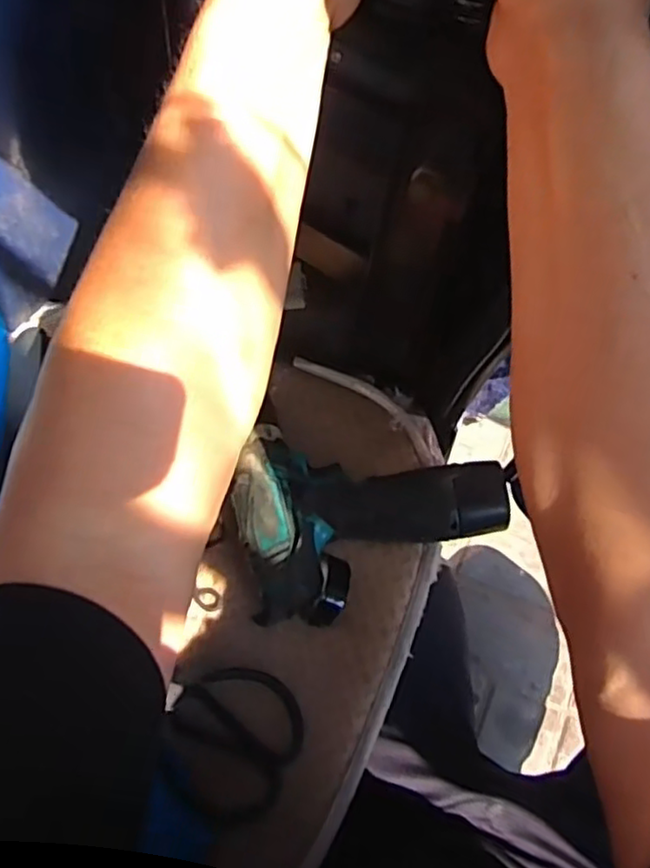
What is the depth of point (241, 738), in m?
0.43
